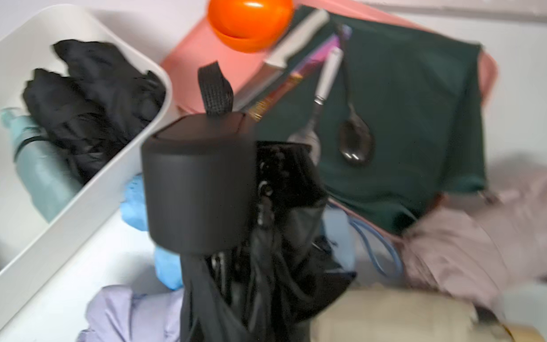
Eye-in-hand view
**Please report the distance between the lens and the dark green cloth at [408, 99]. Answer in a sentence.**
The dark green cloth at [408, 99] has a depth from the camera of 15 inches.

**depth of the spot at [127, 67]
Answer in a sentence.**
The spot at [127, 67] has a depth from the camera of 14 inches.

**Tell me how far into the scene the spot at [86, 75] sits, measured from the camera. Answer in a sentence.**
The estimated depth of the spot at [86, 75] from the camera is 13 inches.

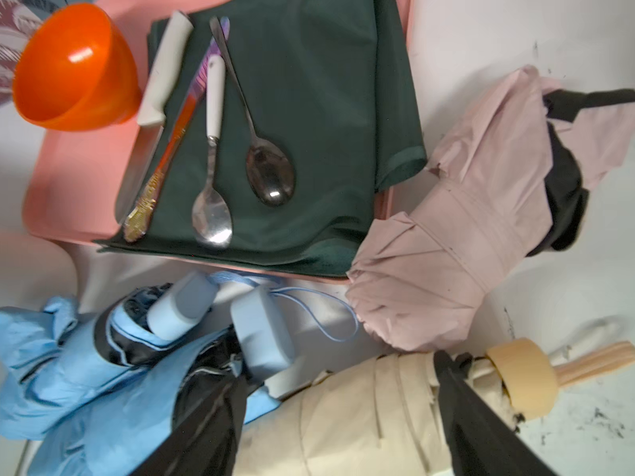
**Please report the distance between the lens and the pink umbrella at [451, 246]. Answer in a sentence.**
The pink umbrella at [451, 246] has a depth from the camera of 5 inches.

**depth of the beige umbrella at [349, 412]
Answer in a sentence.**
The beige umbrella at [349, 412] has a depth from the camera of 5 inches.

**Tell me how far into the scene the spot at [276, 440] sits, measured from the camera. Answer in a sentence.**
The estimated depth of the spot at [276, 440] from the camera is 6 inches.

